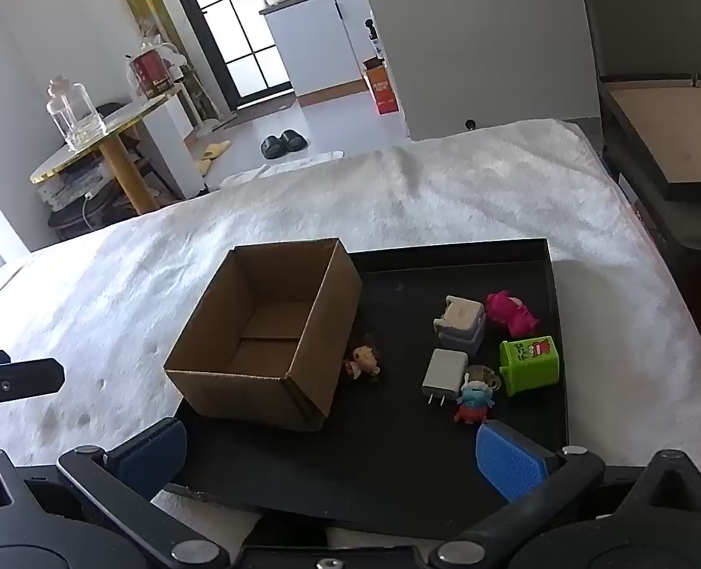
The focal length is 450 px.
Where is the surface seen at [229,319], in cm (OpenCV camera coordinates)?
(-14.1, 4.1, 51.7)

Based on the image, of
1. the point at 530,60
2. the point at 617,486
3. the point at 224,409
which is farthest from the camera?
the point at 530,60

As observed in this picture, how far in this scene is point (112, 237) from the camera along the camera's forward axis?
1.009 m

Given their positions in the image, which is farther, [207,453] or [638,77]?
[638,77]

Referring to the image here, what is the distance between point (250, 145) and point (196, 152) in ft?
1.398

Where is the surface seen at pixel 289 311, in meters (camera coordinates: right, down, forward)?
(-0.073, 0.032, 0.543)

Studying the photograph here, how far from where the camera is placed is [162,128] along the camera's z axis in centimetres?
185.2

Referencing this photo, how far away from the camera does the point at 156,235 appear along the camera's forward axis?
912 mm

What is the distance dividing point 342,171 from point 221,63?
110.99 inches

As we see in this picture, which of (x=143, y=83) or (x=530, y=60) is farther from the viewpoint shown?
(x=530, y=60)

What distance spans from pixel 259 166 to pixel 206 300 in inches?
73.43

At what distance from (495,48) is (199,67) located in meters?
2.450

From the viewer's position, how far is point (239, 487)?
1.280 ft

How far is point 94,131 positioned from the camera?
3.188 ft

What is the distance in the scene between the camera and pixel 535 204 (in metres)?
0.590

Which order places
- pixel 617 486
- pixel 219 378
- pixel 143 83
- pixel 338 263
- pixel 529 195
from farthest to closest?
pixel 143 83
pixel 529 195
pixel 338 263
pixel 219 378
pixel 617 486

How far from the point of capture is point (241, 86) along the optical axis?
320.3 cm

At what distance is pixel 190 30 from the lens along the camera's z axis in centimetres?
284.1

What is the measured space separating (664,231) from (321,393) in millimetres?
503

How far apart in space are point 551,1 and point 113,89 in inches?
69.61

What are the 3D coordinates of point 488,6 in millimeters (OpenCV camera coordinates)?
(495, -993, 1330)

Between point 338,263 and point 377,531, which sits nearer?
point 377,531

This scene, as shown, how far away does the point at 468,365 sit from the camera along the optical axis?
423mm
